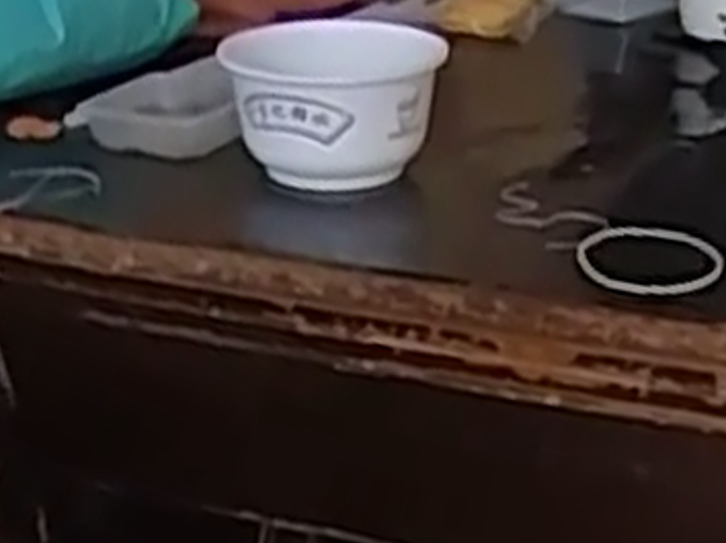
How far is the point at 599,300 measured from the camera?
678 mm

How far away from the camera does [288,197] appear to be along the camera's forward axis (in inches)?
31.27

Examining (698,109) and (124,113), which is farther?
(698,109)

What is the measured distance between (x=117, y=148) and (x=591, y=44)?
1.245ft

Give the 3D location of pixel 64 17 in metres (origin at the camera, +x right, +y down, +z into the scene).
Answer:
(-0.168, -0.143, 0.921)

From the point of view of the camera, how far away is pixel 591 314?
0.66 metres

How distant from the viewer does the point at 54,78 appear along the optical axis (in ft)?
2.93

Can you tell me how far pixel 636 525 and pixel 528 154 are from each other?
0.714 feet

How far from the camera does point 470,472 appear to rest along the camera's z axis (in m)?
0.75

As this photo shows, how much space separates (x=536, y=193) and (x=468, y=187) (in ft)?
0.11

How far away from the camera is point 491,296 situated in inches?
26.68

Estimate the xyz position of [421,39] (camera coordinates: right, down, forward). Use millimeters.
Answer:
(29, -117, 815)

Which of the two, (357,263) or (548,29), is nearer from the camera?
(357,263)

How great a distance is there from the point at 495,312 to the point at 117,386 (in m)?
0.22

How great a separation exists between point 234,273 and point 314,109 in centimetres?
9.5

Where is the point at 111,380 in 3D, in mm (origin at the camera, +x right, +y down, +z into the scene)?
(-122, 53, 792)

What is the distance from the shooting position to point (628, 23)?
1.11 metres

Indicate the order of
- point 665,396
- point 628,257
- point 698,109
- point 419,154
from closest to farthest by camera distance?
point 665,396
point 628,257
point 419,154
point 698,109

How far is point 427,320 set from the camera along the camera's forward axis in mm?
679

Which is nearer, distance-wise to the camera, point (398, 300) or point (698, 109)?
point (398, 300)

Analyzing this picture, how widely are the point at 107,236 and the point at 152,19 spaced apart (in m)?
0.25

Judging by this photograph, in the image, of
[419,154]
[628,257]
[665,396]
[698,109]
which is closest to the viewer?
[665,396]

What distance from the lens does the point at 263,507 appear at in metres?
0.81
